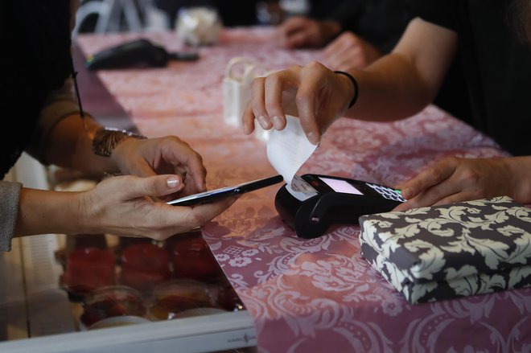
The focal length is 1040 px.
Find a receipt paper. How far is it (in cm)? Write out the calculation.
Location: (291, 156)
Opposite edges: (286, 116), (298, 199)
Span in pixels = √((298 - 286)² + (199 - 116)²) = 84 px
True span ≈ 10.3 cm
Distance = focal length · true span / span in pixels = 1040 · 10.3 / 84 = 127.5 cm
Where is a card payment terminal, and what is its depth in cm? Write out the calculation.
Location: (331, 203)
Opposite edges: (276, 207), (401, 196)
Span in pixels = √((401 - 276)² + (207 - 196)²) = 125 px
True span ≈ 15.7 cm
Distance = focal length · true span / span in pixels = 1040 · 15.7 / 125 = 130.6 cm
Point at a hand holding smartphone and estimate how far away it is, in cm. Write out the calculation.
Location: (225, 191)
Opposite edges: (167, 203), (282, 178)
Span in pixels = √((282 - 167)² + (203 - 178)²) = 118 px
True span ≈ 14.0 cm
Distance = focal length · true span / span in pixels = 1040 · 14.0 / 118 = 123.4 cm
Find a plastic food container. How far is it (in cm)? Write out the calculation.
Location: (179, 298)
Opposite edges: (150, 306), (208, 291)
Span in pixels = √((208 - 150)² + (306 - 291)²) = 60 px
True span ≈ 7.1 cm
Distance = focal length · true span / span in pixels = 1040 · 7.1 / 60 = 123.1 cm
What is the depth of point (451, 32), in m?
1.752
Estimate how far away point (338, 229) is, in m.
1.310
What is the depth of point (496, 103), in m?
1.746
